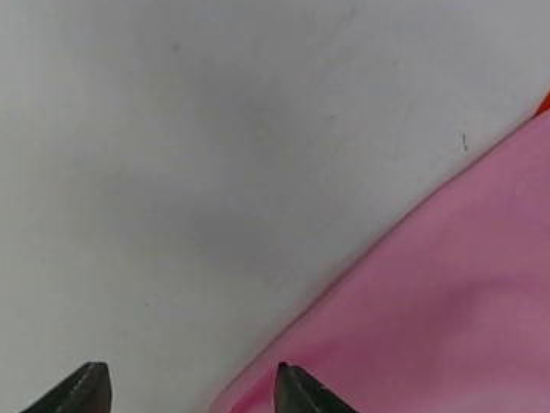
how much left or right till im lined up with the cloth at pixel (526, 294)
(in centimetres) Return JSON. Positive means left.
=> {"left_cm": -12.4}
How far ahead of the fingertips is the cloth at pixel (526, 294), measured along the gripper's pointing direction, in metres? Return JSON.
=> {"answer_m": 0.064}
